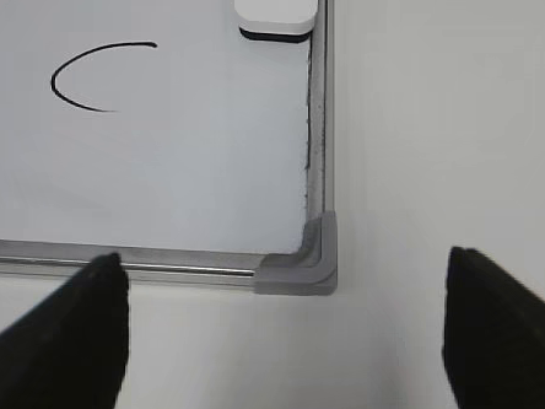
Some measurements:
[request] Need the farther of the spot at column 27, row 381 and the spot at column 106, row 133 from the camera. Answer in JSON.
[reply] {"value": "spot at column 106, row 133"}
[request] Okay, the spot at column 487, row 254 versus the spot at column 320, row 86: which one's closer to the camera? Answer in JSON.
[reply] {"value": "spot at column 487, row 254"}
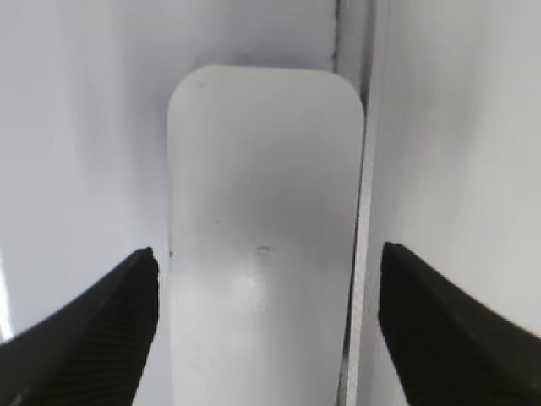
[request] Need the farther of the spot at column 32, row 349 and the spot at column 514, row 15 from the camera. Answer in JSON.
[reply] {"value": "spot at column 514, row 15"}
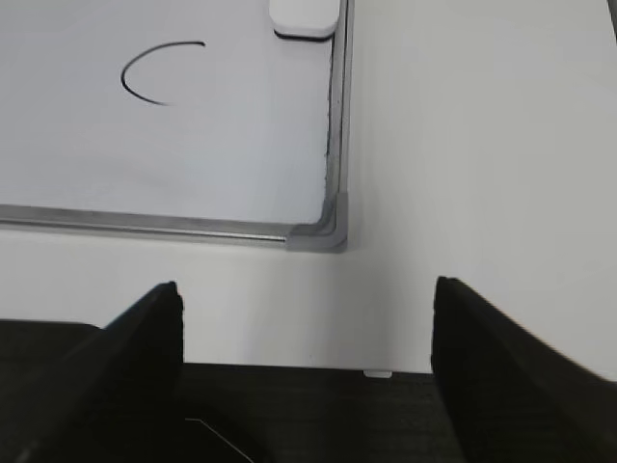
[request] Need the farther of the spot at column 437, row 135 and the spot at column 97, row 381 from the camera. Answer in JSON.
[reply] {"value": "spot at column 437, row 135"}
